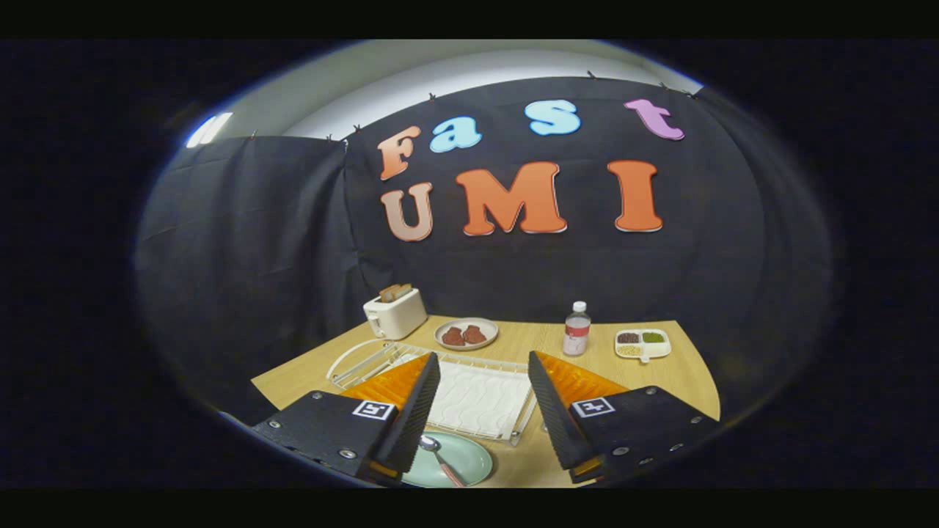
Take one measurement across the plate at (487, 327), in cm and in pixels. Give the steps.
Physical span ≈ 20.3 cm
Edge pixels: (434, 334), (497, 334)
Apparent span = 497 - 434 = 63 px
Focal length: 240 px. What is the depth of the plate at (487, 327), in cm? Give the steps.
Depth = focal length * physical span / apparent span = 240 * 20.3 / 63 = 77.3 cm
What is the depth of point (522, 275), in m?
0.78
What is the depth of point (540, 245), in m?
0.72
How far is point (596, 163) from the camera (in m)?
0.56
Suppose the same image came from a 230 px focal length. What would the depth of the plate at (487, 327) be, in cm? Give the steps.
Depth = focal length * physical span / apparent span = 230 * 20.3 / 63 = 74.1 cm
